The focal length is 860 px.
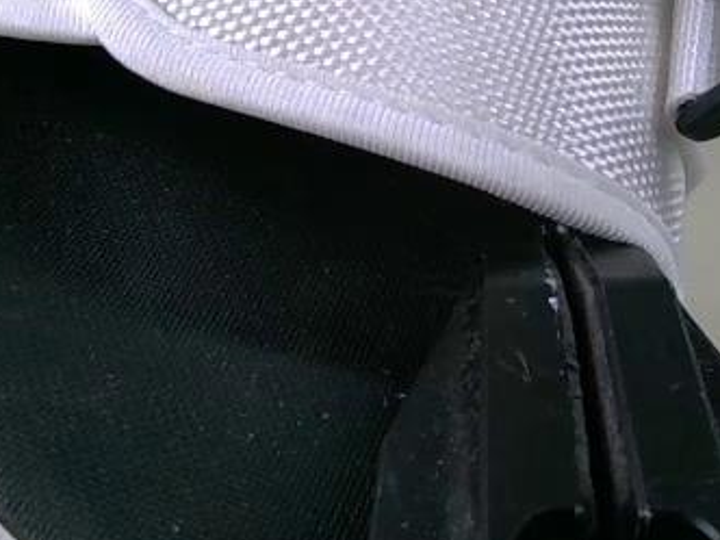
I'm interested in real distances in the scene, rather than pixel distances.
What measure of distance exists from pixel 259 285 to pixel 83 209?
0.081 ft

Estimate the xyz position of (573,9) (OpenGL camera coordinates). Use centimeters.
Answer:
(2.5, 3.0, -9.5)

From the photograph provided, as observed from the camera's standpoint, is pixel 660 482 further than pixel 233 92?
No

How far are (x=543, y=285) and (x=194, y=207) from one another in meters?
0.050

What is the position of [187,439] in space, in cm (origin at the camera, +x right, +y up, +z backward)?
(-1.8, -1.8, -9.6)

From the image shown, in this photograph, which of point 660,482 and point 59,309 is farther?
point 59,309

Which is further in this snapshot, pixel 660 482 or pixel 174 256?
pixel 174 256

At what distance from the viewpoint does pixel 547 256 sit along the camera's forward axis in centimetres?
8.0

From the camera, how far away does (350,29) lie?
0.088 m

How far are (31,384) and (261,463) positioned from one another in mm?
27

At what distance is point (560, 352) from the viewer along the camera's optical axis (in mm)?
67

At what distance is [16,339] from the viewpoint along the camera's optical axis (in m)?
0.101

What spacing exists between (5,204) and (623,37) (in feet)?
0.255

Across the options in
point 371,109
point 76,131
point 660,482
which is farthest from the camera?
point 76,131

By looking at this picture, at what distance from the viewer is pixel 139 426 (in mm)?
97

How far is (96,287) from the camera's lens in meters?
0.105

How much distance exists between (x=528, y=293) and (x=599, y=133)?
24 mm

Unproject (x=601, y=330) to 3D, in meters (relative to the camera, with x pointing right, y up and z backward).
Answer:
(0.019, -0.005, -0.066)

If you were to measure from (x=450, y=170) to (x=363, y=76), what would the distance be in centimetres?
1.3

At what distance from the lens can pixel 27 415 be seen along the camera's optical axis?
9.7cm

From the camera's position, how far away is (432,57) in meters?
0.087

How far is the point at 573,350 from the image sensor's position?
0.067m

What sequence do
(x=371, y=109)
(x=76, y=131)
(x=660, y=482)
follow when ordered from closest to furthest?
(x=660, y=482) < (x=371, y=109) < (x=76, y=131)
